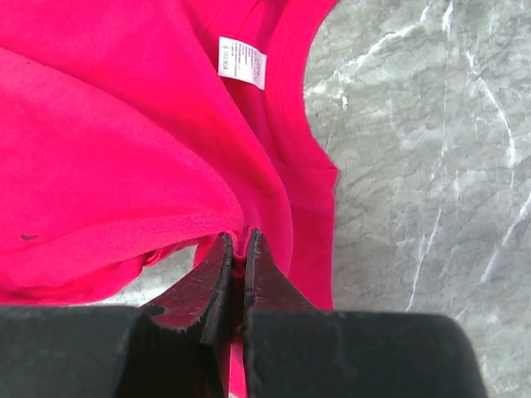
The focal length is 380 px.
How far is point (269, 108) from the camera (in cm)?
26.2
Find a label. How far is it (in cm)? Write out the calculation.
Position in the image: (241, 61)
Edges: (219, 54), (265, 70)
Span in the image = sqrt((265 - 219)**2 + (70 - 54)**2) = 49 px
Actual span ~ 3.4 cm
Distance from the camera = focal length * actual span / span in the image = 380 * 3.4 / 49 = 26.4 cm
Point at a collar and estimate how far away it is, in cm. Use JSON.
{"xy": [277, 25], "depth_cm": 26.4}
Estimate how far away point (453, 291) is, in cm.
25.9
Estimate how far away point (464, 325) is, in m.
0.258
